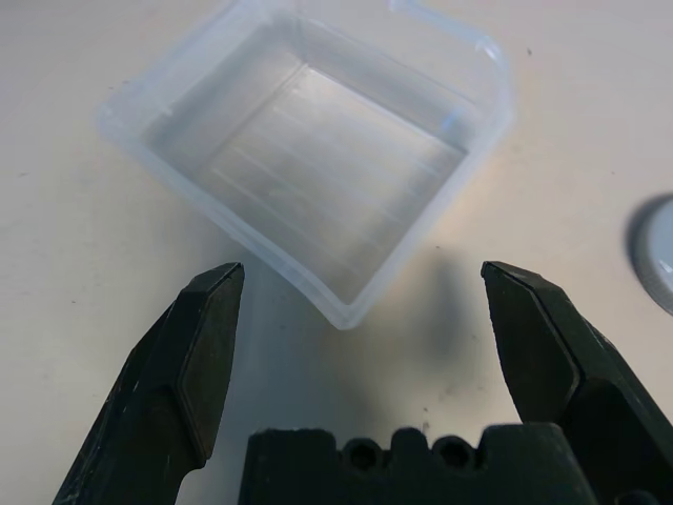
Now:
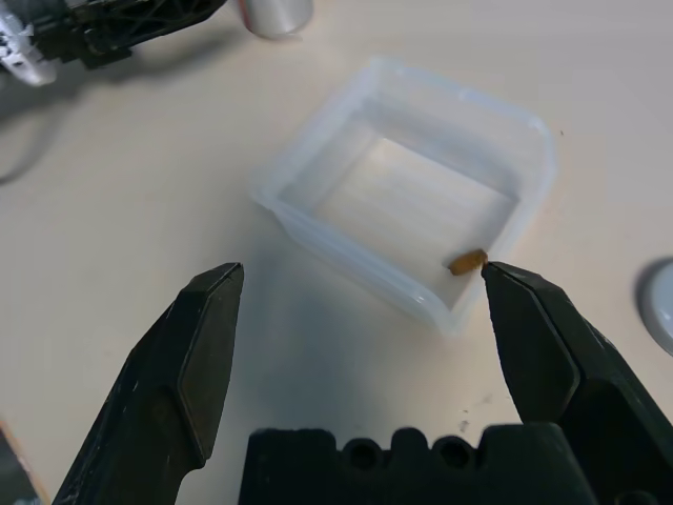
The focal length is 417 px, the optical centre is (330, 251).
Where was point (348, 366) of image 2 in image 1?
[280, 363]
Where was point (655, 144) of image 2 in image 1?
[632, 68]
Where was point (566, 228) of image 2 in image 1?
[534, 174]
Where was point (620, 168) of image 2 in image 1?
[594, 99]
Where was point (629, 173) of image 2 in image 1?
[604, 103]
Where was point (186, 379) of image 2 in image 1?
on the gripper
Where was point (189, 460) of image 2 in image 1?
on the gripper
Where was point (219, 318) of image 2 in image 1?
on the gripper
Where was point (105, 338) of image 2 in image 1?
out of view
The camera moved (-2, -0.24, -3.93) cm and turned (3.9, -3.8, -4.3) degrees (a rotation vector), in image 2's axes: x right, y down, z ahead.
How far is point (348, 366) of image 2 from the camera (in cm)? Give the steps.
Match in image 1: (280, 363)
Lens distortion: small
Without the rotation = (280, 363) rotated by (-3.9, 3.8, 4.3) degrees = (298, 390)
Parallax in x = 298 - 348 = -50 px
Pixels from centre = 298 - 330 = -32 px
Depth = (focal length * move right - pixels from centre * move ahead) / parallax = (417 * (-2) - (-32) * (-3.93)) / (-50) = (-834 - 125.76) / (-50) = -959.76 / (-50) = 19.2 cm
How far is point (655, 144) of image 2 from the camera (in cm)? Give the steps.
Match in image 1: (632, 68)
Lens distortion: small
Without the rotation = (632, 68) rotated by (-3.9, 3.8, 4.3) degrees = (680, 117)
Parallax in y = 117 - 144 = -27 px
Pixels from centre = 117 - 251 = -134 px
Depth = (focal length * move down - pixels from centre * move ahead) / parallax = (417 * (-0.24) - (-134) * (-3.93)) / (-27) = (-100.08 - 526.62) / (-27) = -626.7 / (-27) = 23.2 cm
